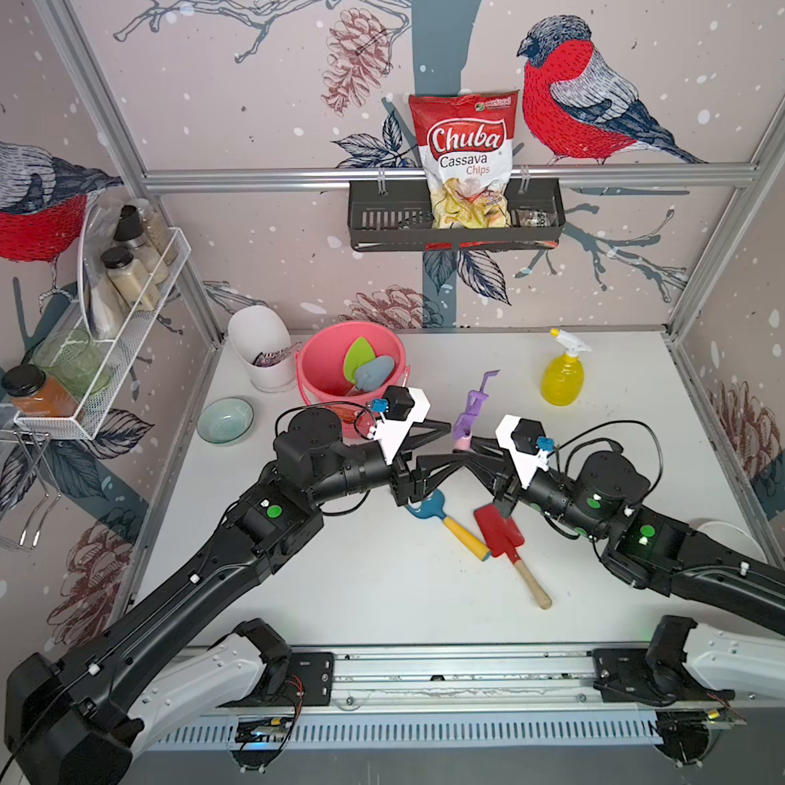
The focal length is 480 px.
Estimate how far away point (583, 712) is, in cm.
72.6
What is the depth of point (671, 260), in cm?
116.5
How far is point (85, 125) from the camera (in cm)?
84.6
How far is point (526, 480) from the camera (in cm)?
59.9
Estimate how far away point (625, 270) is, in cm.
118.9
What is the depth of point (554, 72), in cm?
84.8
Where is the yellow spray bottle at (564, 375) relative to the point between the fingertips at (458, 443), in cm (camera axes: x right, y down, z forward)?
25.3, -8.6, 38.4
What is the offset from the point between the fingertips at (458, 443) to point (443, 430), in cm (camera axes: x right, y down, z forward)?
-1.9, -1.5, 1.7
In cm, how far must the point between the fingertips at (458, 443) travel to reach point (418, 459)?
8.5
